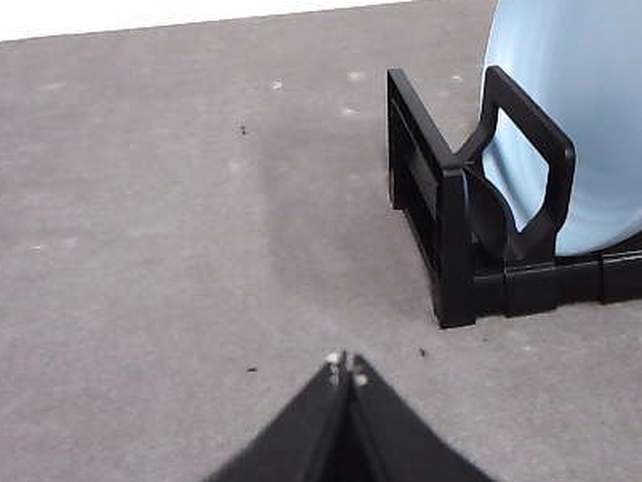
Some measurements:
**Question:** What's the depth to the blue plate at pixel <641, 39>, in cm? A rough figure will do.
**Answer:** Roughly 31 centimetres.

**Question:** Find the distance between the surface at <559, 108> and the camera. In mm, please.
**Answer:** It's 371 millimetres away.

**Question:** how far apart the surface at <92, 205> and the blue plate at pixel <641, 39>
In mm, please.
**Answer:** 308 millimetres

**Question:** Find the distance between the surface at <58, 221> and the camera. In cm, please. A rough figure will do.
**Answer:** Roughly 42 centimetres.

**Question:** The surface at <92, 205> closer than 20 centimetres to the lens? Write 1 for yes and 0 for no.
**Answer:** 0

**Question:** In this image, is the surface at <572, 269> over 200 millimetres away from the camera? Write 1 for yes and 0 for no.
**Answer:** 1

